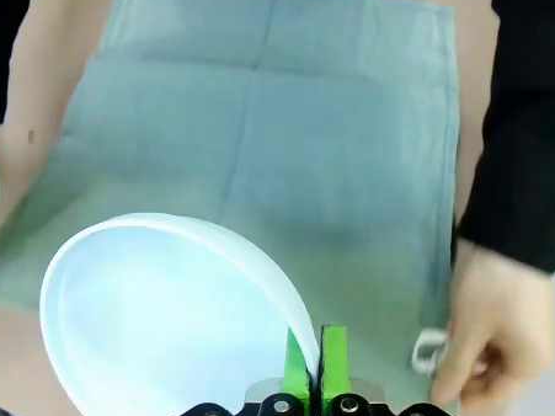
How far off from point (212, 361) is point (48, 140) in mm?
424

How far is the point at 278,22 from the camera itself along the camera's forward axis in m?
0.444

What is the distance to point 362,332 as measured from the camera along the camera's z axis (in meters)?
0.406

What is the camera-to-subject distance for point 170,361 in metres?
0.164

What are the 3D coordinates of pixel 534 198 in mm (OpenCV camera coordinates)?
(154, -7, 238)

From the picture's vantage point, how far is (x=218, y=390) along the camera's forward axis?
6.44 inches

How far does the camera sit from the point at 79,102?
18.51 inches

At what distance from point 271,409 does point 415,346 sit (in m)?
0.318

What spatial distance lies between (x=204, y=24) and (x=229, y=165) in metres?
0.163

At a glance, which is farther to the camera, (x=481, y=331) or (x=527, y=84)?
(x=481, y=331)

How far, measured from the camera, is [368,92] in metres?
0.409

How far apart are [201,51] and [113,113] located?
0.114m

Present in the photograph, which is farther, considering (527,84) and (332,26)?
(332,26)

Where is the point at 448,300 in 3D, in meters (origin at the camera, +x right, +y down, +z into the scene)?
(0.158, 0.085, 0.387)

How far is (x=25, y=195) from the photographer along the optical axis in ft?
1.565

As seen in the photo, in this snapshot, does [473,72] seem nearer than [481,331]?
No

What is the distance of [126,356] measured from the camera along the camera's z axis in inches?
6.48

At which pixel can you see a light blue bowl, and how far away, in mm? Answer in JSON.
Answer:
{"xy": [155, 323], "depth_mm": 161}
